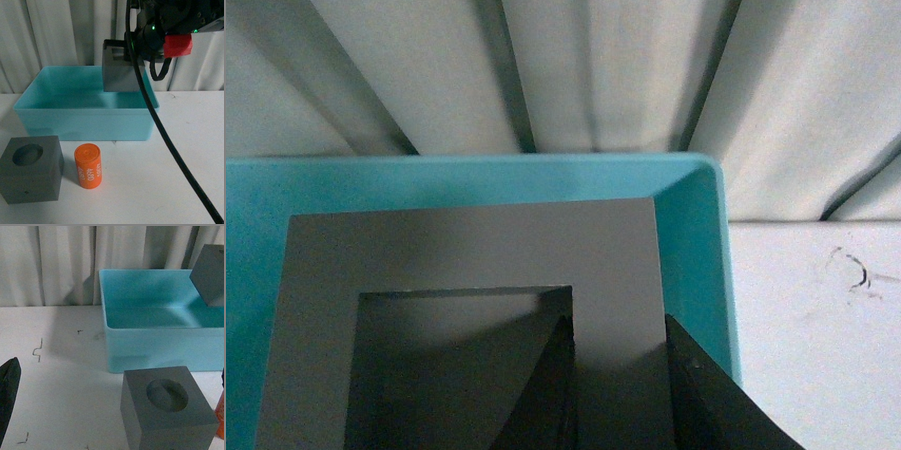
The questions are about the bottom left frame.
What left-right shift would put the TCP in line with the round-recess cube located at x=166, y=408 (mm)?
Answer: I'd say 79mm to the right.
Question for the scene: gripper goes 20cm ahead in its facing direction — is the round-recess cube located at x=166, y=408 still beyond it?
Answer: Nope
